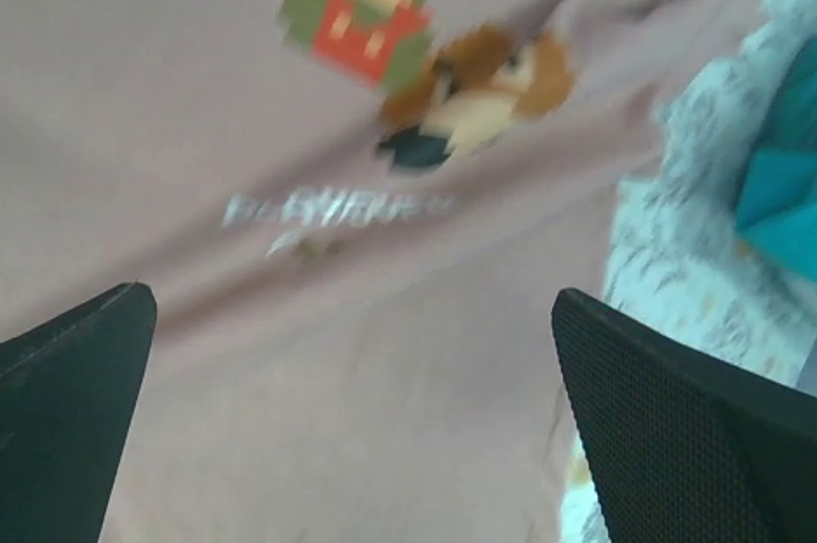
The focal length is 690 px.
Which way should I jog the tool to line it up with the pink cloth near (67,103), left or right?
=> left
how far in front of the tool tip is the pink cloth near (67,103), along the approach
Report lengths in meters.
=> 0.109
